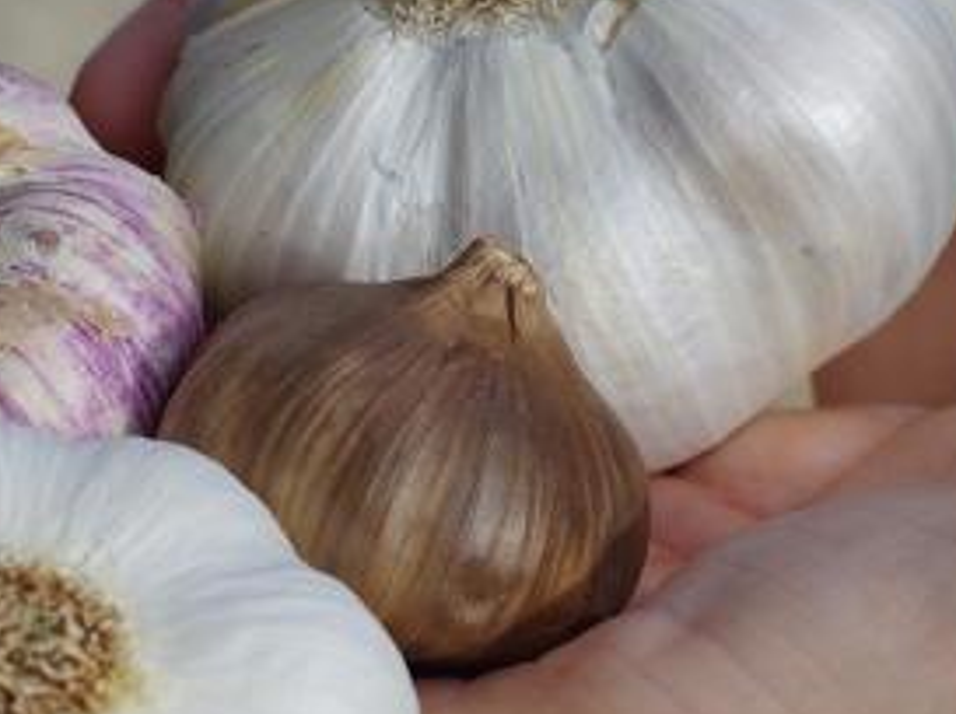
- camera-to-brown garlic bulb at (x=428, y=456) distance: 0.358m
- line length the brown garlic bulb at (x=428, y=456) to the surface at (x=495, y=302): 0.016m
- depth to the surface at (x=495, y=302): 0.365m
